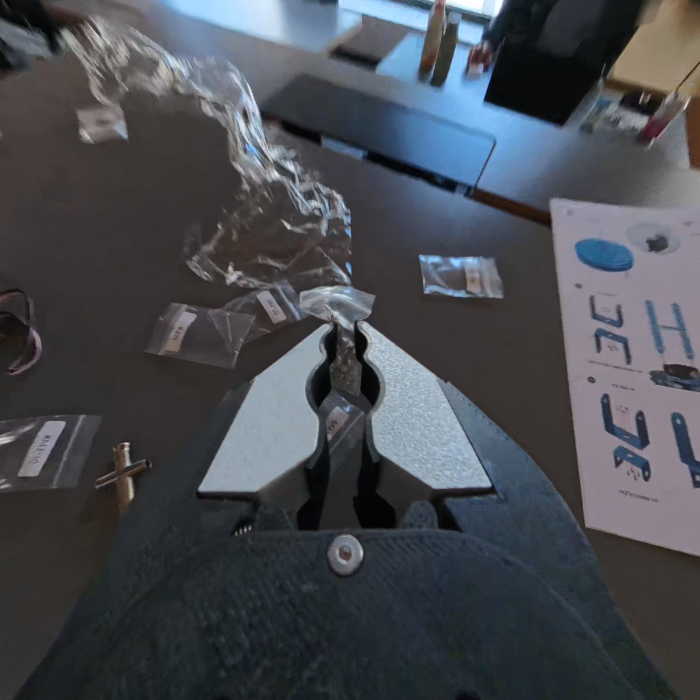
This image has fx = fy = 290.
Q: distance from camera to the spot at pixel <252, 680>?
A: It's about 1.5 inches away.
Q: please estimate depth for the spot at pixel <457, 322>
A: Somewhere near 8.7 inches.
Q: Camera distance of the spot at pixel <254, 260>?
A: Approximately 9.3 inches.
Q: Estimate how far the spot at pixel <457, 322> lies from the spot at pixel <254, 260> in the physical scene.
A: About 6.5 inches, straight-line.
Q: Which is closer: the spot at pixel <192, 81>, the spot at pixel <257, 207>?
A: The spot at pixel <257, 207> is nearer the lens.
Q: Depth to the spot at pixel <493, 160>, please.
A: Around 12.3 inches.
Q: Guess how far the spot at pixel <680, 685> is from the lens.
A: Roughly 5.4 inches from the viewpoint.
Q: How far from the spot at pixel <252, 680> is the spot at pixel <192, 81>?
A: roughly 19.4 inches
